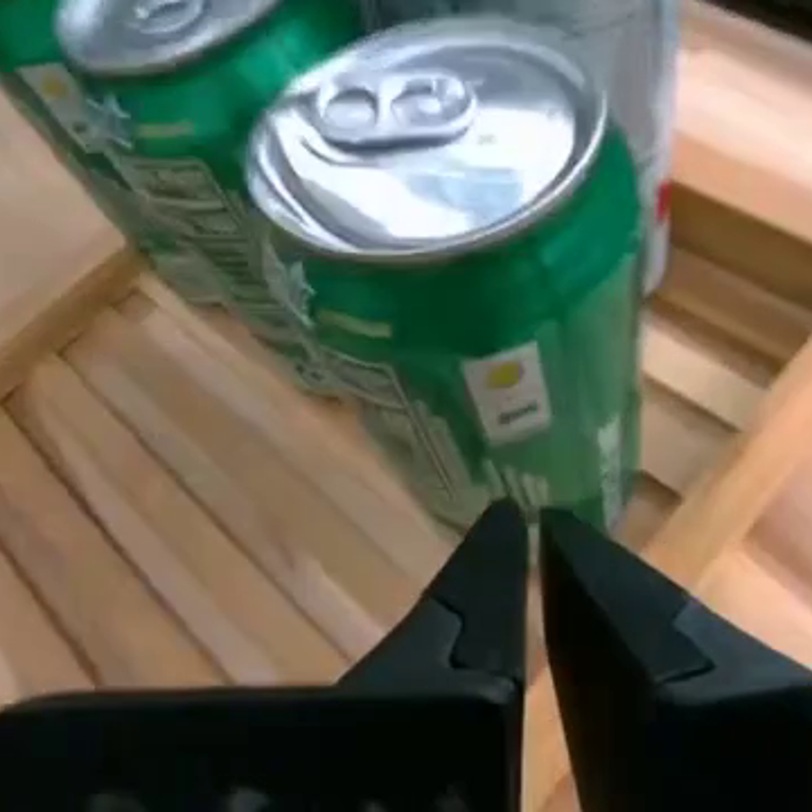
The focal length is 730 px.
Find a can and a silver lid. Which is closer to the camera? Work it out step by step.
Can: pixel (186, 64), depth ≈ 13.6 cm
Silver lid: pixel (427, 143), depth ≈ 10.9 cm
Compare the depths: 10.9 < 13.6
Closer to the camera: silver lid
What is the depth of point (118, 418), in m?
0.257
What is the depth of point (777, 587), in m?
0.188
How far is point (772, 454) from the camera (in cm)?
19.7
